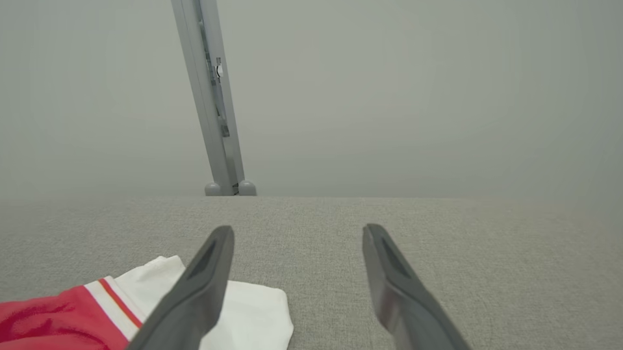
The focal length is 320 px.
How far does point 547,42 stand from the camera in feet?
1.842

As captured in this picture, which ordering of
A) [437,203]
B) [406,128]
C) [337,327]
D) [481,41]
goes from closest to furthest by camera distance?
[337,327] → [437,203] → [481,41] → [406,128]

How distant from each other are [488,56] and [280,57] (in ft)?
1.187

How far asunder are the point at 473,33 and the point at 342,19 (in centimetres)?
21.9

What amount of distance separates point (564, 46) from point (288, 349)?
650 millimetres

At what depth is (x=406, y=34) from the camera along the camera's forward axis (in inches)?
22.56

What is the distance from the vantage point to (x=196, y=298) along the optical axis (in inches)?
2.81

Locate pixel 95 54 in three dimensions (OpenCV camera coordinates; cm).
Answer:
(-42.0, -23.4, 61.3)

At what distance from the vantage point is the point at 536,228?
354 mm

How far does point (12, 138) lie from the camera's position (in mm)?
709

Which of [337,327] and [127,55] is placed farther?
[127,55]

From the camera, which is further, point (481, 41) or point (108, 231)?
point (481, 41)

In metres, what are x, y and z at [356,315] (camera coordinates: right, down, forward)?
(0.034, 0.109, 0.240)

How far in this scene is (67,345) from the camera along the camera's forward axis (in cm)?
15.1

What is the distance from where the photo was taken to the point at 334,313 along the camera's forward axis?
24.2cm

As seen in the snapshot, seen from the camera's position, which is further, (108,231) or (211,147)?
(211,147)

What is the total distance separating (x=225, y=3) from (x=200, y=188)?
388 millimetres

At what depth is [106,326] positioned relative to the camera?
0.168 metres

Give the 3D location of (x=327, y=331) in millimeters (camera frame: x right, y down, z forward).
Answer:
(11, 116, 227)

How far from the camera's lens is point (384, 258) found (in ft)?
0.288

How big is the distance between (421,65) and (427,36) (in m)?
0.048

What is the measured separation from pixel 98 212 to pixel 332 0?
0.486 m

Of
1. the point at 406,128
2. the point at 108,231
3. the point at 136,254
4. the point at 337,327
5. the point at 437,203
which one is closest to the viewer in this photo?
the point at 337,327
